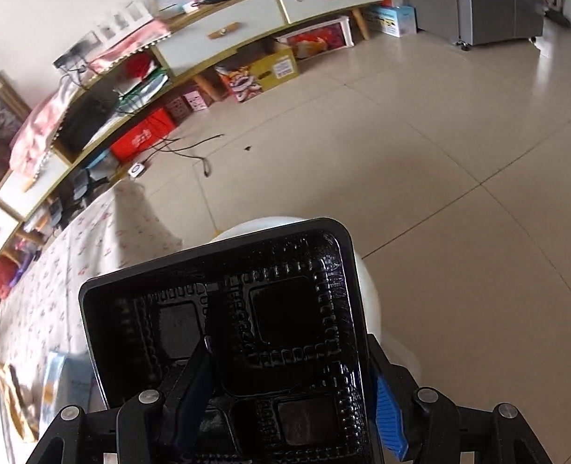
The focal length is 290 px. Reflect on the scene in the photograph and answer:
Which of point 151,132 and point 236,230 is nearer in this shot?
point 236,230

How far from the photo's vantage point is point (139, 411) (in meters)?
0.060

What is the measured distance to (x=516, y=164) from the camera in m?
0.553

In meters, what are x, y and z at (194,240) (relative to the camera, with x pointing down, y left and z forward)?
(0.019, 0.232, 0.714)

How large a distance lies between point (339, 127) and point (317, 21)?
2.102ft

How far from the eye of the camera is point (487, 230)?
0.495 m

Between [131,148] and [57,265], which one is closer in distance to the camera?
[57,265]

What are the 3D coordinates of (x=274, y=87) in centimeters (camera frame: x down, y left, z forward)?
(-57.3, 4.2, 103.9)

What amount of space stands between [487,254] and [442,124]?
1.355 ft

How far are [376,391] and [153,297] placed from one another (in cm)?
9.9

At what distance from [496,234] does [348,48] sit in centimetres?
105.0

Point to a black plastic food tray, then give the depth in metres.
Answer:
(240, 354), 0.103 metres

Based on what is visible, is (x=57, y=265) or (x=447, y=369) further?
(x=447, y=369)

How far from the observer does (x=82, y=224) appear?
0.367 m

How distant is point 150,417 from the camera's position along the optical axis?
0.195 feet

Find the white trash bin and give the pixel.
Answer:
(369, 294)

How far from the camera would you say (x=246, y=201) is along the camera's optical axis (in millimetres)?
729

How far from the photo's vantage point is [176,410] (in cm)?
6.4

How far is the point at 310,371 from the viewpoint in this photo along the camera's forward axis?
0.101 meters
